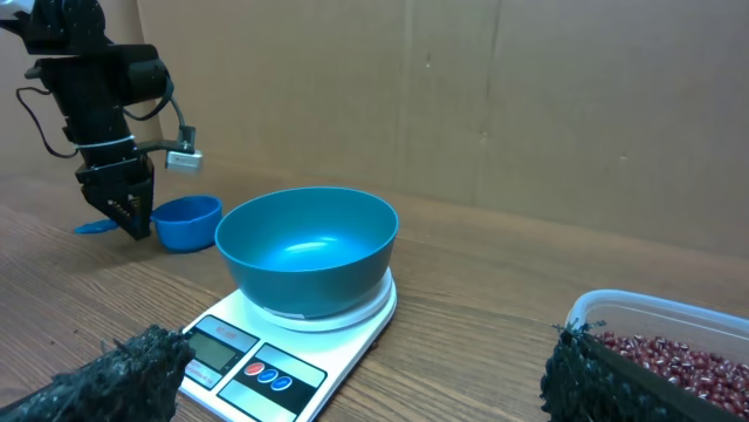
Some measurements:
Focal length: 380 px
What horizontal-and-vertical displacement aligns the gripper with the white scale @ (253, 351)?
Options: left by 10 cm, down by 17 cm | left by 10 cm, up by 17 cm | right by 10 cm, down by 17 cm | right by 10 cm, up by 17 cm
left by 10 cm, down by 17 cm

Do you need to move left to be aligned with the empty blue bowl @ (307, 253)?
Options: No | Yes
Yes

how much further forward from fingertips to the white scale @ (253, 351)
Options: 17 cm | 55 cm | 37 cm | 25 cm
17 cm

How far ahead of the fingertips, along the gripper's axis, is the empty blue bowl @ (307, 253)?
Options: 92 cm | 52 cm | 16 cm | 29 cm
29 cm

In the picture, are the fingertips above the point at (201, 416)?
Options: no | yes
yes

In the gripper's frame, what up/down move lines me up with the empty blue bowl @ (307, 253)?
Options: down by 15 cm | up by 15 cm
down by 15 cm

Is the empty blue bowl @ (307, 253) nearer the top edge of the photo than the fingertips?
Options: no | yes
yes

